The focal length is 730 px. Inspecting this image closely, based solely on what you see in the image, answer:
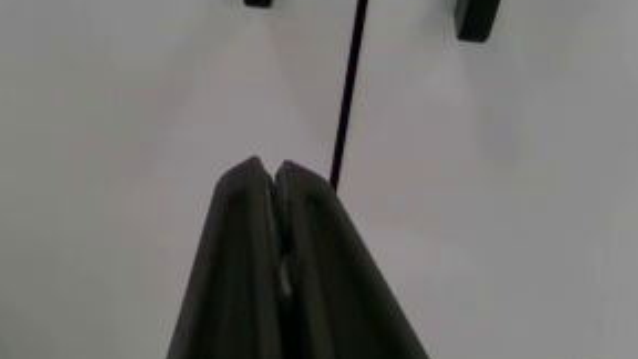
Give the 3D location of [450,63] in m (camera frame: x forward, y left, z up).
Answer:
(0.286, -0.049, 0.044)

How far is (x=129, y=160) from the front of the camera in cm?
34.6

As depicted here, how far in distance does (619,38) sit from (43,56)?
229mm

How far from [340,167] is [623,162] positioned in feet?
0.386

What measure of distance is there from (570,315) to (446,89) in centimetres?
16.2

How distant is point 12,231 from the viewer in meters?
0.393

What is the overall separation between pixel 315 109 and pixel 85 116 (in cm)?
10.8

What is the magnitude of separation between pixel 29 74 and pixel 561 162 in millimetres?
234

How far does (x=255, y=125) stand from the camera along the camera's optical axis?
1.064 feet

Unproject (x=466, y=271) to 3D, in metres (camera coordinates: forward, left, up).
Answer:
(0.372, -0.072, -0.047)

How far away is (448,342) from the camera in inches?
16.58

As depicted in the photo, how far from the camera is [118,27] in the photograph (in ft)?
0.955

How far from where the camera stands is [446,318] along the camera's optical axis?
15.89 inches

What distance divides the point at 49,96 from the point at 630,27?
238 millimetres

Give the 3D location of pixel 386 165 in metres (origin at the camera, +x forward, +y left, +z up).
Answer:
(0.330, -0.029, 0.006)

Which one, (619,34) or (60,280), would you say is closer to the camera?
(619,34)

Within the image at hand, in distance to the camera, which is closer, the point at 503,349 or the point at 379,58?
the point at 379,58

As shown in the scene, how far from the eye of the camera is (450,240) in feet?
1.171

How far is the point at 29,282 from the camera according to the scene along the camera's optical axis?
16.85 inches

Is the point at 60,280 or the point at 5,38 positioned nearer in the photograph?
the point at 5,38

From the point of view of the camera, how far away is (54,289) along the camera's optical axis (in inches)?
16.99
